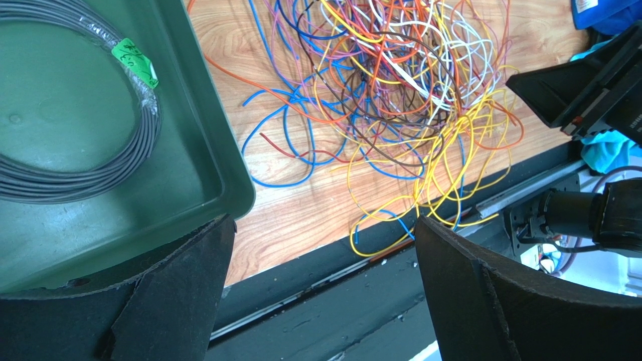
Turn this picture through a half turn: is the green tag at column 126, row 51 then on the left or right of it?
A: left B: right
Answer: B
From the point of view of a person staring straight into this camera, is the shared green tray at column 70, row 112 toward their right or left?
A: left B: right
Answer: B
If I rotate the picture 270 degrees clockwise, is the gripper above or below the green tag at column 126, row 51?
A: above B: below
Answer: A
